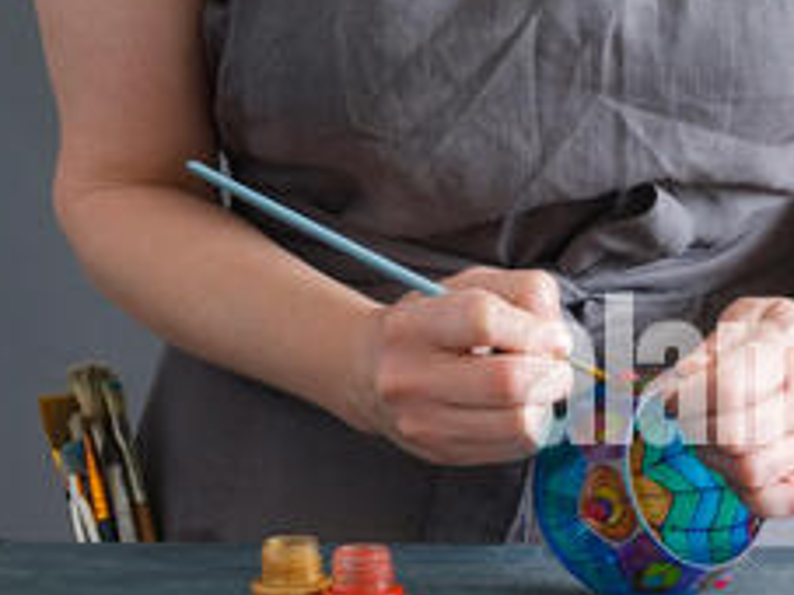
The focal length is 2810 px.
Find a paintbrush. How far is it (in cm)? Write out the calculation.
Position in the image: (344, 246)
Edges: (190, 166), (634, 379)
Size in pixels = sqrt((634 - 190)^2 + (379 - 166)^2) = 492 px
Real size: about 18.3 cm
Depth = focal length * real size / size in pixels = 2810 * 18.3 / 492 = 104.5 cm
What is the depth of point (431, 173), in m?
1.211
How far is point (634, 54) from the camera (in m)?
1.220
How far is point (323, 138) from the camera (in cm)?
121.2
